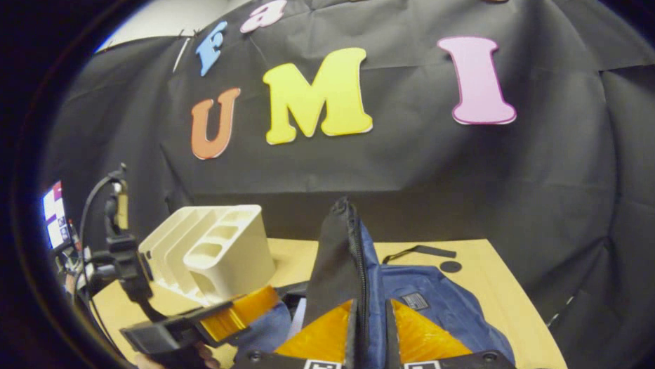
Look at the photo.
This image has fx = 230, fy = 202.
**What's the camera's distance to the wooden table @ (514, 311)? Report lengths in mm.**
240 mm.

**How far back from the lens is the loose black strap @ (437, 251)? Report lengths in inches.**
21.0 in.

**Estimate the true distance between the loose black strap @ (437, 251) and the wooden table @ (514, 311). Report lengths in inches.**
11.9 in.

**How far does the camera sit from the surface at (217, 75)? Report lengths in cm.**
81.5 cm.

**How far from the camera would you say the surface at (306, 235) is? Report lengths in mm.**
722 mm.

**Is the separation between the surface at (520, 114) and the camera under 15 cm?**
No.

